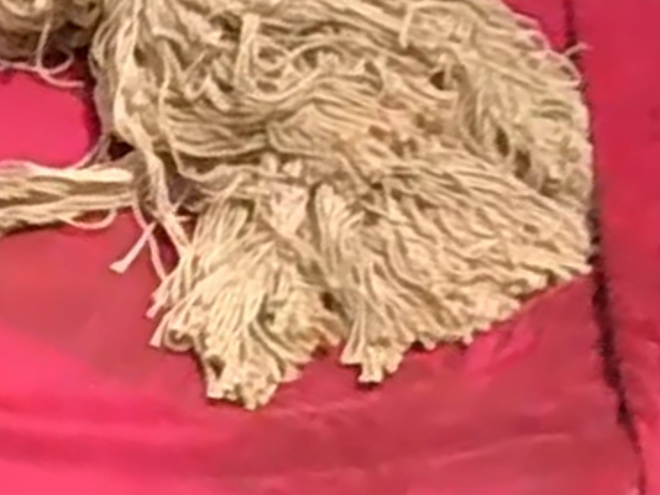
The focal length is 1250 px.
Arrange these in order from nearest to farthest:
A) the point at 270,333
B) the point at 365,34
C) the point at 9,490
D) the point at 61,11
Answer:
1. the point at 9,490
2. the point at 270,333
3. the point at 365,34
4. the point at 61,11

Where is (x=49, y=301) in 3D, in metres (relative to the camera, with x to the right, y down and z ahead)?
(-0.120, 0.023, 0.531)

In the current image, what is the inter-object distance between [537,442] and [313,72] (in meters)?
0.190

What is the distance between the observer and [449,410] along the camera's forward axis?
1.616ft

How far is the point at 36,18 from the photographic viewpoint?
2.060 ft

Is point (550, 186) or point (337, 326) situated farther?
point (550, 186)

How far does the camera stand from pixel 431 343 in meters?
0.515

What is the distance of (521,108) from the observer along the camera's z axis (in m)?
0.578

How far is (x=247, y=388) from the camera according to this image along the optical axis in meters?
0.497

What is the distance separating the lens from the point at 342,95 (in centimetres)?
55.3

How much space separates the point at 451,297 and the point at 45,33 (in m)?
0.260

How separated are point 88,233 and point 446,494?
0.202m

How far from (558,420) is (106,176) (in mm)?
229

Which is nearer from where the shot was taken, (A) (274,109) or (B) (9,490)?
(B) (9,490)

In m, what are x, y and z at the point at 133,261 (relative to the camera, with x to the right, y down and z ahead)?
(-0.086, 0.006, 0.545)

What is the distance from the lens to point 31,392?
49.4 centimetres

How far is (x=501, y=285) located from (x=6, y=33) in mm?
290

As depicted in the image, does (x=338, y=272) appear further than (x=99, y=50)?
No

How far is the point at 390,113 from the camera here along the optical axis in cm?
54.9

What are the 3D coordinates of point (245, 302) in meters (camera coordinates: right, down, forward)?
(-0.035, 0.023, 0.521)

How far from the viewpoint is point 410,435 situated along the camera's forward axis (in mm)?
483

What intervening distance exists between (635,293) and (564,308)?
1.16 inches

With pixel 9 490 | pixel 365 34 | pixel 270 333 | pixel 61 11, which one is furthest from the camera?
pixel 61 11
